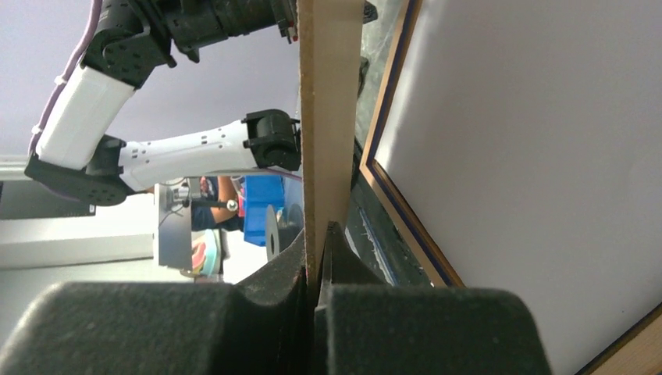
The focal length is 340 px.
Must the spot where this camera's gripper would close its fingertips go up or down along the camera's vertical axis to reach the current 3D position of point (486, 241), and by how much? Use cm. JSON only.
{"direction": "down", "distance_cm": 2.7}

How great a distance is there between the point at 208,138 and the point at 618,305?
0.498 metres

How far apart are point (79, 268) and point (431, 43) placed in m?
3.323

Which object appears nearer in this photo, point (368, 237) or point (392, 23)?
point (392, 23)

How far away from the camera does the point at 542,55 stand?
0.713ft

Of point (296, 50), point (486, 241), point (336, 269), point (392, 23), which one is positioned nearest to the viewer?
point (336, 269)

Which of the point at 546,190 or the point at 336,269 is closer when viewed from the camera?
the point at 336,269

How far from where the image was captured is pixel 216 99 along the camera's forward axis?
78.6cm

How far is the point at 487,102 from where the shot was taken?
10.39 inches

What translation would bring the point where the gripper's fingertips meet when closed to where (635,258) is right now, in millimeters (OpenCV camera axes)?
(163, 20, 28)

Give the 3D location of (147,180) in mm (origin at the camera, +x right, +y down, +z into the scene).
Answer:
(-291, -8, 518)

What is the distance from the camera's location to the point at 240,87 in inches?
30.87

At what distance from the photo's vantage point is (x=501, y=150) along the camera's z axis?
0.253 meters

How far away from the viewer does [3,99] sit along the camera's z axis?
2.133 ft

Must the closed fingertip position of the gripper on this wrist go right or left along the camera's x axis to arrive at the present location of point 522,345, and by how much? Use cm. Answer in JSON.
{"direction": "right", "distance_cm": 2.2}

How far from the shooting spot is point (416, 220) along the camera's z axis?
1.208ft

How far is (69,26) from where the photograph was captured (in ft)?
1.984

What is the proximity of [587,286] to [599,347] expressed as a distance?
35 mm

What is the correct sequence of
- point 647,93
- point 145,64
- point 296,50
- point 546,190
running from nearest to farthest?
point 647,93 < point 546,190 < point 145,64 < point 296,50

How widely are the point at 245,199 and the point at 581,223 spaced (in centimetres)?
91.3

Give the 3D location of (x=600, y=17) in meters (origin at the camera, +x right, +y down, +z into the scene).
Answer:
(0.146, -0.093, 0.186)

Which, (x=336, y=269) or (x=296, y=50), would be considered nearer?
(x=336, y=269)

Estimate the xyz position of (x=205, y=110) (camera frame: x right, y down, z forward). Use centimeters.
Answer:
(-31.0, -17.7, 79.5)

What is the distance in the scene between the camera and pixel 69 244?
2.513 meters

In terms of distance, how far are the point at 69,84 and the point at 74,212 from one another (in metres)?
0.720

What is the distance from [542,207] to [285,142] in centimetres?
36.7

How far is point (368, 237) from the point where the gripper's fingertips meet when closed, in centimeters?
33.9
